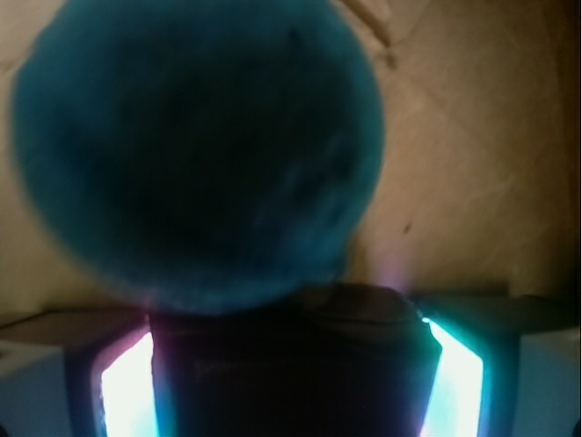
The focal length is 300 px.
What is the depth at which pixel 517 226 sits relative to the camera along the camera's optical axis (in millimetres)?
70

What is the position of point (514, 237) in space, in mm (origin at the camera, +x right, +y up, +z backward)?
(59, -4, -70)

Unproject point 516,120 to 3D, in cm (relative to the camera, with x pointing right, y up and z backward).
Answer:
(5.4, 2.3, -6.3)

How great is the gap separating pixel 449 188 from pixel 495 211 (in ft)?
0.05

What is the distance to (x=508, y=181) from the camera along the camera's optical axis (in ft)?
0.22

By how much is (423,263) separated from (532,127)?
0.04 m

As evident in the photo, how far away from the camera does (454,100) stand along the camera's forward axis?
0.199 feet

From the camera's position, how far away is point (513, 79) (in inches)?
2.38

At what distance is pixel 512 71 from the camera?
6.0cm

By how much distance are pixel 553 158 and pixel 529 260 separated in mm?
26

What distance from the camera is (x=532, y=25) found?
0.06 meters

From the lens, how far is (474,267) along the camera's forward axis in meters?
0.07

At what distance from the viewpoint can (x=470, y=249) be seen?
2.75 inches

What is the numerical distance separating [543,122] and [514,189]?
0.67 inches

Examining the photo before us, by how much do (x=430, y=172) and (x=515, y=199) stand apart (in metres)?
0.02

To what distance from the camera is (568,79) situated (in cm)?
6.0

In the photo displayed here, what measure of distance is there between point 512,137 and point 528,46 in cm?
2.0

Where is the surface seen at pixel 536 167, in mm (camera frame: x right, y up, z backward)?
(62, 13, -66)
